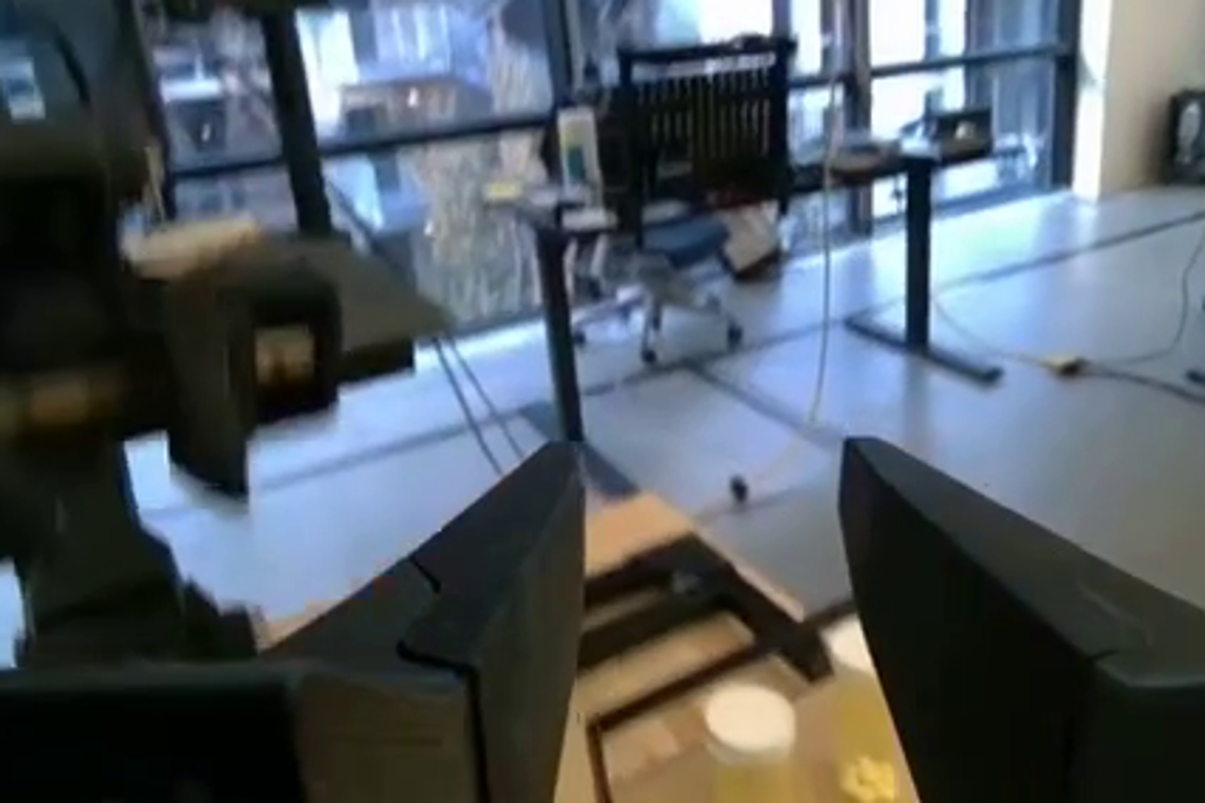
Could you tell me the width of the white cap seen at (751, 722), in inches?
1.0
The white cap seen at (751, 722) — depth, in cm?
27.3
